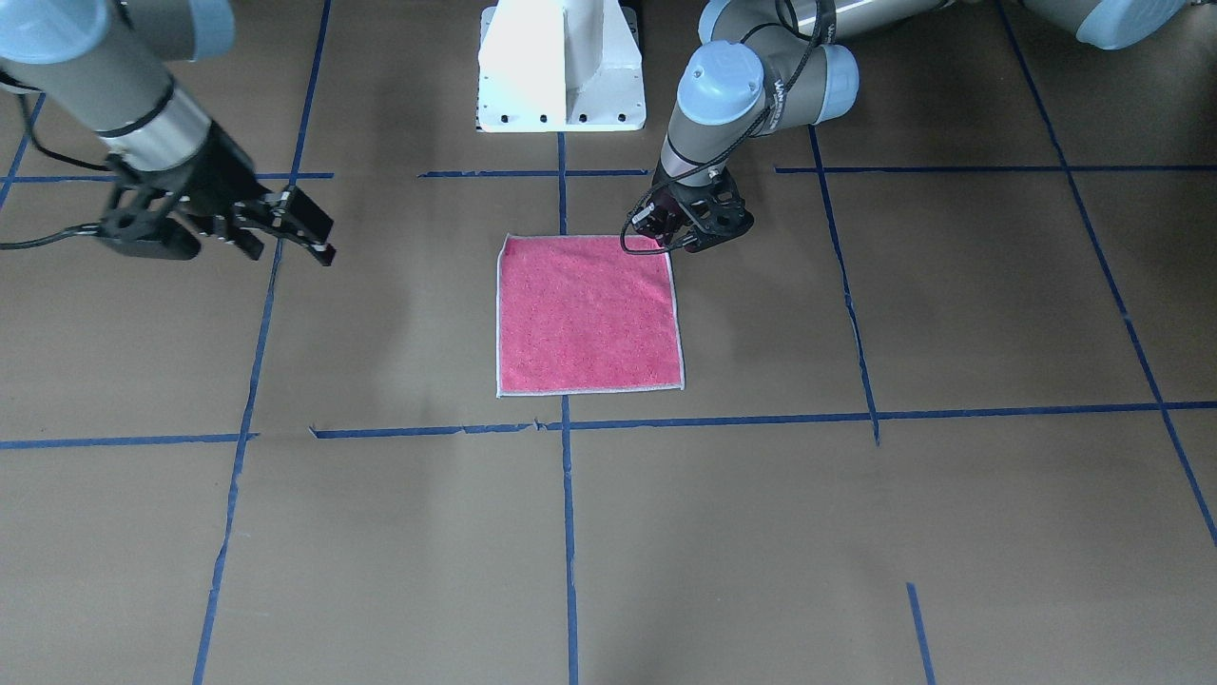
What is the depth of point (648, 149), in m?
1.02
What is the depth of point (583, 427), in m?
0.83
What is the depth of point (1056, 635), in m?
0.76
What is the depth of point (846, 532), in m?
0.79
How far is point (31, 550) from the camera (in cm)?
74.9
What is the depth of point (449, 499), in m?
0.79
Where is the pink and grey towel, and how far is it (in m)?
(575, 314), 0.894 m
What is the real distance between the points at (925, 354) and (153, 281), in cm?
105.4
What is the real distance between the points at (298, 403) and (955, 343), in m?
0.88
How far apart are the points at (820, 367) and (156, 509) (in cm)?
84.3
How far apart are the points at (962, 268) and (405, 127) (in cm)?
86.6
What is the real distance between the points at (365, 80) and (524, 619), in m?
0.86
